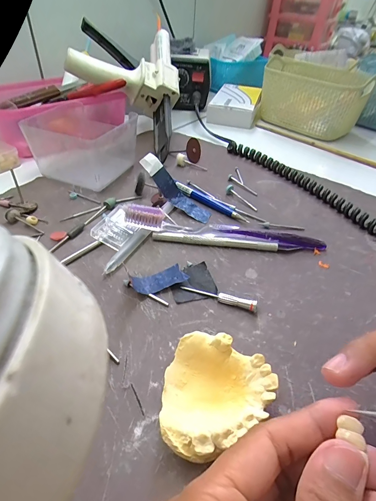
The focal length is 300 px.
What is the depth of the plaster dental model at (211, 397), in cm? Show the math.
Edges: (204, 332), (204, 463)
Real span ≈ 7.3 cm
Span in the image = 463 - 332 = 131 px
Depth = focal length × real span / span in the image = 300 × 7.3 / 131 = 16.7 cm
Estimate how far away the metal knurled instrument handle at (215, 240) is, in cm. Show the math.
Edges: (152, 234), (278, 246)
Real span ≈ 11.7 cm
Span in the image = √((278 - 152)² + (246 - 234)²) = 127 px
Depth = focal length × real span / span in the image = 300 × 11.7 / 127 = 27.6 cm
